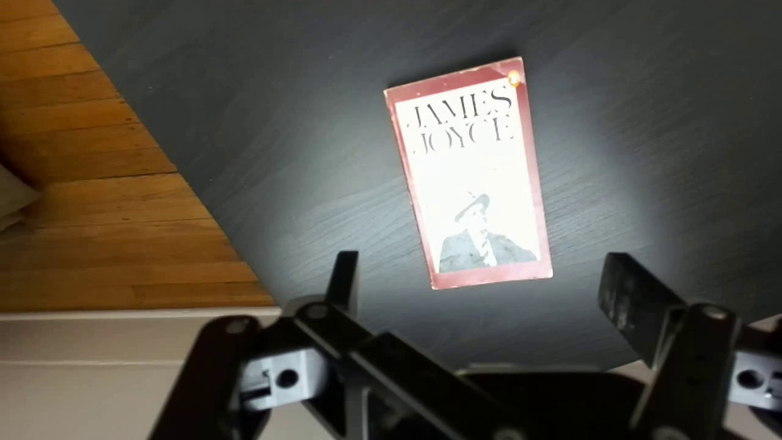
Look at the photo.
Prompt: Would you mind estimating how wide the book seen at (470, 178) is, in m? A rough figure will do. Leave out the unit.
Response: 0.11

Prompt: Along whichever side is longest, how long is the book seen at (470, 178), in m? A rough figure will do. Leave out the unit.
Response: 0.19

